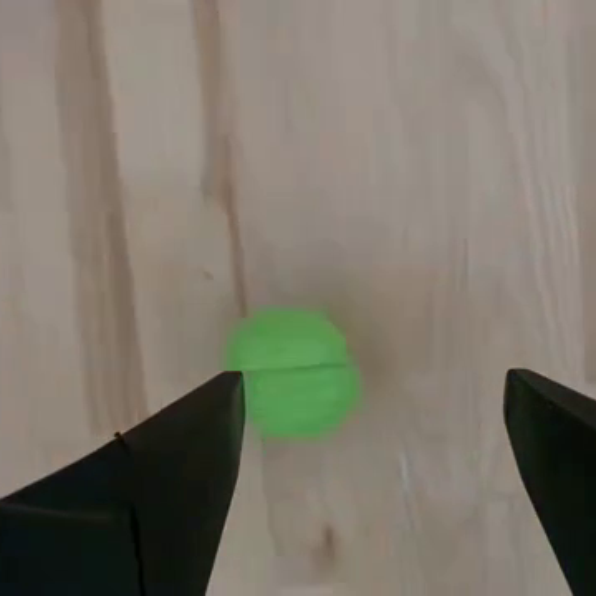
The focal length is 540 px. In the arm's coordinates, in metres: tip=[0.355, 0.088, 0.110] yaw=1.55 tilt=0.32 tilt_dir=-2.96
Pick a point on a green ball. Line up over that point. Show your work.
Green ball: at (288, 350)
Where the gripper would land: (363, 331)
Offset right in the picture ≈ -0.027 m
Offset up in the picture ≈ -0.003 m
Picture right, in the arm's axes = (cos(yaw), sin(yaw)) = (cos(1.55), sin(1.55)) = (0.021, 1.000)
Picture up, in the arm's axes = (-sin(yaw), cos(yaw)) = (-1.000, 0.021)
Move = offset right * picture right + offset up * picture up = -0.027 * (0.021, 1.000) + (-0.003) * (-1.000, 0.021) = (0.002, -0.027) m
Goal = tip + move = (0.355, 0.088) + (0.002, -0.027) = (0.357, 0.061) m
Length of the move = sqrt(0.002^2 + (-0.027)^2) = 0.027 m
Lined up to begin with (within 0.02 m)? 0.027 >= 0.02, so no
